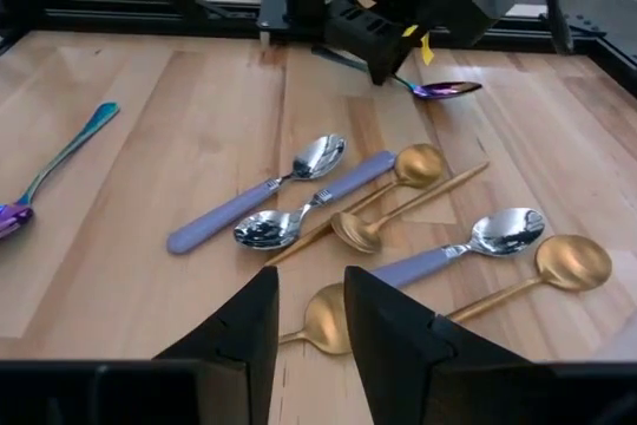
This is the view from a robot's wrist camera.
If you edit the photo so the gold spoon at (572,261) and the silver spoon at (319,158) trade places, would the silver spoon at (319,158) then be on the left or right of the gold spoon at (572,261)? Right.
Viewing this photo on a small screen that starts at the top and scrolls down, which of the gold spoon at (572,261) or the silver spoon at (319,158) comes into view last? The gold spoon.
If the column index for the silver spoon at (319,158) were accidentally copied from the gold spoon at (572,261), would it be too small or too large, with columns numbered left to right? Too large.
